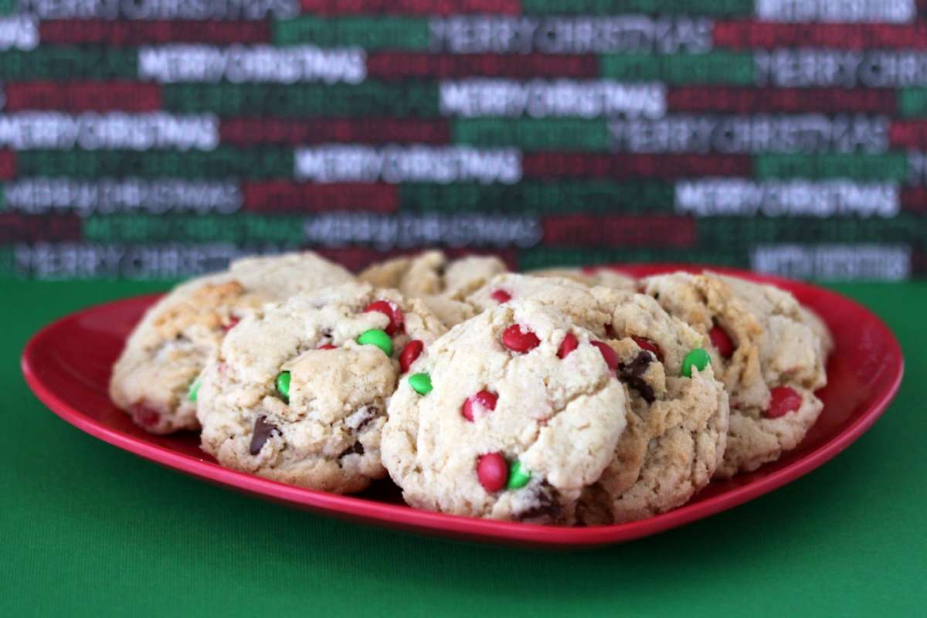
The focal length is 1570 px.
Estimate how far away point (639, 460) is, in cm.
41.5
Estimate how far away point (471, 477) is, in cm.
40.9
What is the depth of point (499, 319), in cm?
43.3
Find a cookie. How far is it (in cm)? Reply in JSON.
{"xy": [654, 395], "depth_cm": 42.8}
